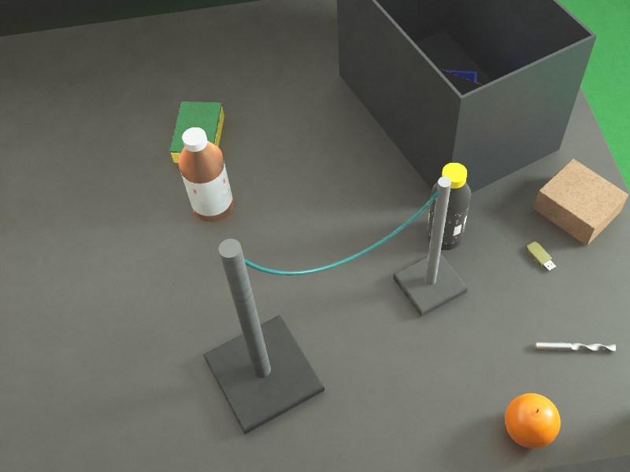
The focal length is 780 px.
How much greater is the camera distance to the surface at x=628, y=166 than to the bottle at pixel x=205, y=176? Give it in cm. No need to be exact.
89 cm.
In this image, is the USB stick at pixel x=540, y=256 over 56 cm away from the camera?
Yes.
i need the depth for the surface at x=499, y=12
Give it in cm. No need to be exact.
113 cm.
The surface at x=617, y=192 is it farther from camera than the surface at x=522, y=420?
Yes.
Can you tell if the surface at x=603, y=372 is more than 60 cm away from the camera?
Yes.
What distance separates the surface at x=371, y=238 from the camera? Give it in cm. No need to be exact.
108 cm.
If I'm looking through this camera, how far away is the surface at x=625, y=199? Give it in cm. No need to be exact.
105 cm.
What is the direct line distance between the USB stick at pixel x=540, y=256 and the bottle at pixel x=205, y=176? Give it in cm. No need to be exact.
46 cm.
